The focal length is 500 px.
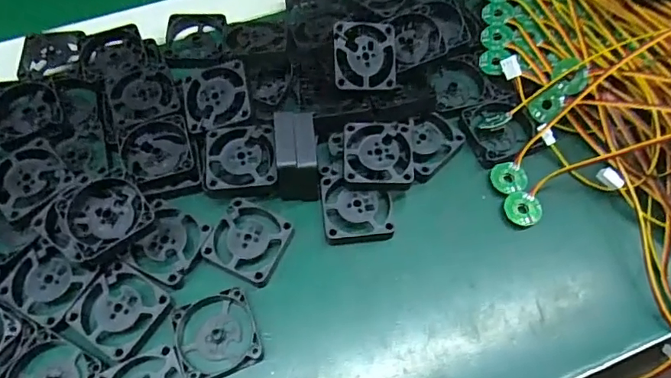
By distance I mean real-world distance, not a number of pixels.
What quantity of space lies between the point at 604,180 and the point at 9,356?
338 millimetres

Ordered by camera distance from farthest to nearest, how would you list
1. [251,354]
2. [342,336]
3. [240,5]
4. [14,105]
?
[240,5] → [14,105] → [342,336] → [251,354]

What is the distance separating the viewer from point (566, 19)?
0.330 metres

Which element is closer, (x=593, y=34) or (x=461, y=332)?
(x=461, y=332)

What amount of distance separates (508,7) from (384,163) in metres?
0.155

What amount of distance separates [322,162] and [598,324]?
17.7 centimetres

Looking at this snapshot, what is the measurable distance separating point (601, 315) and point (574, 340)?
0.021m

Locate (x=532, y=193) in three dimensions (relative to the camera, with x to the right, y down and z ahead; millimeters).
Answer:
(117, 2, 298)

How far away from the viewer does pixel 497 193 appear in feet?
1.004

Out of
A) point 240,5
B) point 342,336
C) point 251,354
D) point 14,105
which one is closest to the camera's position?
point 251,354

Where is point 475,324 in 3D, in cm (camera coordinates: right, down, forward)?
(7.7, 7.4, 27.6)

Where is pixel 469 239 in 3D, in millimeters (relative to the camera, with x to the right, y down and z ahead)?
(79, 30, 297)

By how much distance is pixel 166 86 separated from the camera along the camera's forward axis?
31.2cm

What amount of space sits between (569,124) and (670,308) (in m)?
0.122

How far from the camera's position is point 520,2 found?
34.8cm

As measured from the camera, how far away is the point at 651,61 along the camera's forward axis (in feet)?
0.999

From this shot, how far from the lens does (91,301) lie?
10.41 inches

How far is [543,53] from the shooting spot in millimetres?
328

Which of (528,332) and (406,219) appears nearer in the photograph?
(528,332)

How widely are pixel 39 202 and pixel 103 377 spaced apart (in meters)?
0.103

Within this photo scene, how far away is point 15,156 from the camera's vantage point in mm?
288

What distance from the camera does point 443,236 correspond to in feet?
0.984

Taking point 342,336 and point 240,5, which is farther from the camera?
point 240,5
